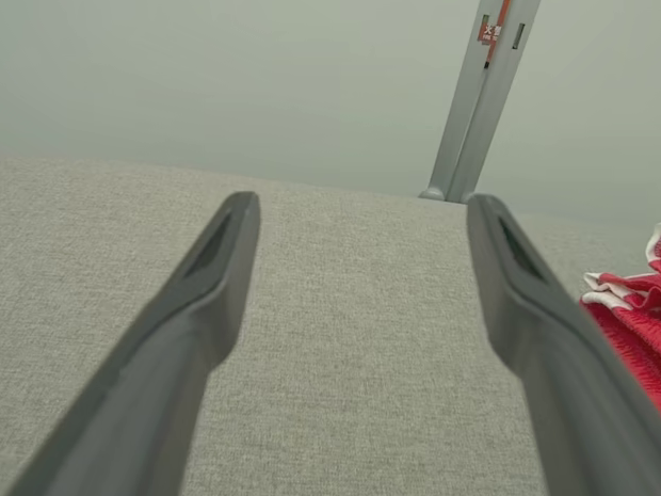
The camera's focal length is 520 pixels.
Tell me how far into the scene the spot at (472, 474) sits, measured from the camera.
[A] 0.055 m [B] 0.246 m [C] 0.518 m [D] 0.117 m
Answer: B
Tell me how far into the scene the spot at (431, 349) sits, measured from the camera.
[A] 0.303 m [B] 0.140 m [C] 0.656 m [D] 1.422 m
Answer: A
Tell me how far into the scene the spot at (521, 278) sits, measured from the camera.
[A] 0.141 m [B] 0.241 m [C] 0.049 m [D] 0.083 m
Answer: D
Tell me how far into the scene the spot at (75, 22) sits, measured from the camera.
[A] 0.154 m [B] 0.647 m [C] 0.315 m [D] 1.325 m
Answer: B
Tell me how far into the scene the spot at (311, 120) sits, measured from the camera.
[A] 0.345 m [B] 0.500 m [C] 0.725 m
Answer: C
